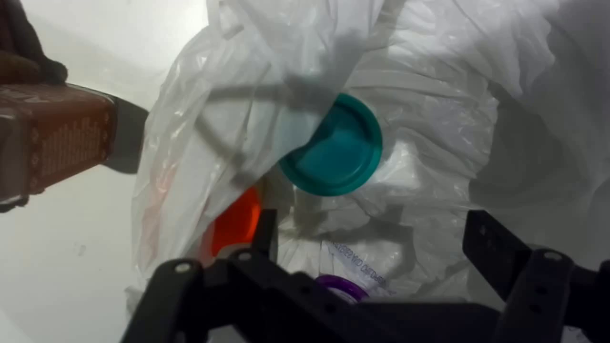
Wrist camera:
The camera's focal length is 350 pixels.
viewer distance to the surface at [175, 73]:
0.181m.
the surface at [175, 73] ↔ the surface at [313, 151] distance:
0.083m.
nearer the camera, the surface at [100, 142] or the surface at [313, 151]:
The surface at [313, 151].
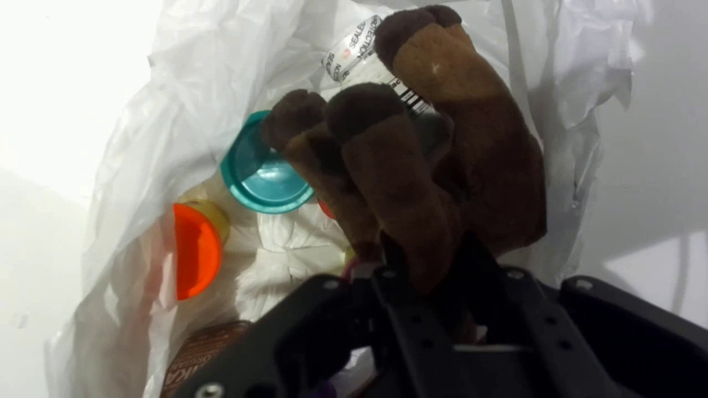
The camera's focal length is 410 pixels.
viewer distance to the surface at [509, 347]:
0.098m.
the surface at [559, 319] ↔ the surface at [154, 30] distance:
0.249m.
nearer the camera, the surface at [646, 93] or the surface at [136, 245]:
The surface at [136, 245].
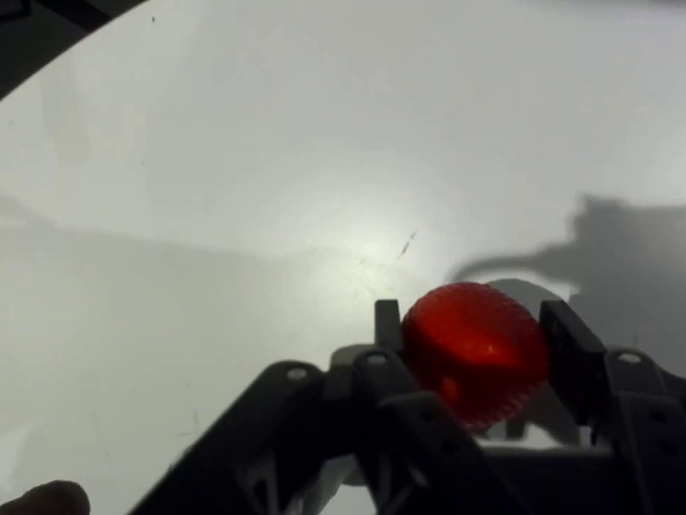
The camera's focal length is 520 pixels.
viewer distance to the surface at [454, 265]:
0.216m.
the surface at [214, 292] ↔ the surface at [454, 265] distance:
0.112m.
